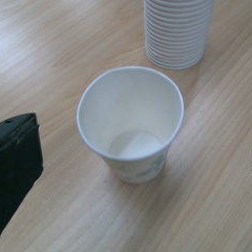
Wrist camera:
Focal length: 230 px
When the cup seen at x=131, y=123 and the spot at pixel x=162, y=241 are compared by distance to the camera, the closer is the spot at pixel x=162, y=241.
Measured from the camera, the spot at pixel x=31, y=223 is 19.3 centimeters away.
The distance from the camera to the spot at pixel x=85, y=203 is 19.7 centimeters.
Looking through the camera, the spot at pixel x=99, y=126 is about 19.3 centimeters away.
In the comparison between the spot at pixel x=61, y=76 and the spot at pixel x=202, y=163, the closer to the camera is the spot at pixel x=202, y=163.
